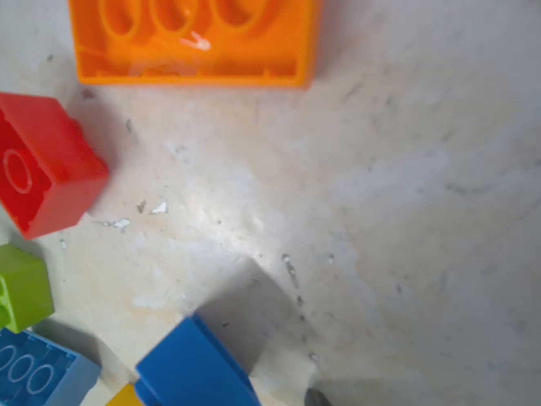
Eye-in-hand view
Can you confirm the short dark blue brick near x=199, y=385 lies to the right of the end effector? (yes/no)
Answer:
No.
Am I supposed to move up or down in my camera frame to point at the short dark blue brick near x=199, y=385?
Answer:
Up.
